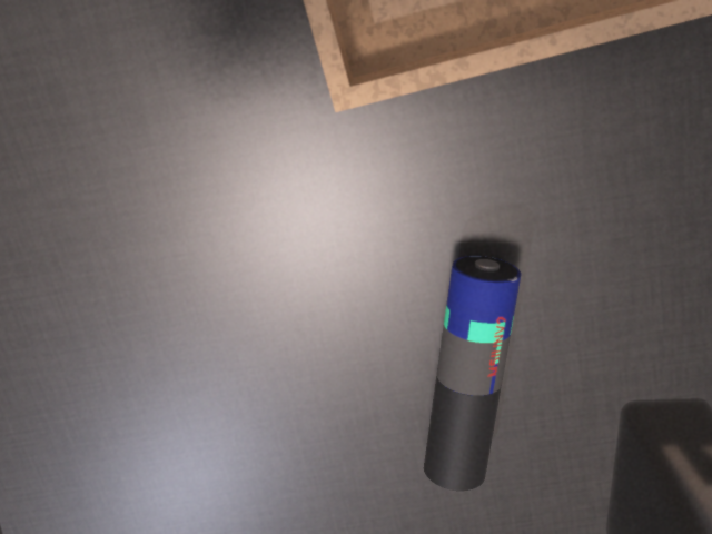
(1) Estimate the distance from the camera to the battery seen at (471, 371). Give it in centimeters. Use a full sentence.
Solution: The battery seen at (471, 371) lies at roughly 20.8 centimeters from the camera.
(2) Find the depth of point (169, 17). Give it in centimeters. Use a full sentence.
Solution: In camera coordinates, point (169, 17) has a depth of 19.6 centimeters.
(3) Report the depth value at point (362, 219). Give it in centimeters. Use a full sentence.
Solution: Point (362, 219) appears at a camera distance of 21.3 centimeters.
(4) nearer the camera? point (52, 419) or point (523, 183)
Use a full sentence.
Solution: The nearer to the camera, of point (52, 419) and point (523, 183), is point (523, 183).
(5) Estimate depth: point (328, 465). Give it in centimeters. Use a full sentence.
Solution: The image puts point (328, 465) at a depth of 24.3 centimeters.
(6) Work out how far point (37, 431) is from the camera's viewpoint. Give it in centimeters. Use a full sentence.
Solution: Relative to the camera, point (37, 431) sits at a depth of 24.3 centimeters.
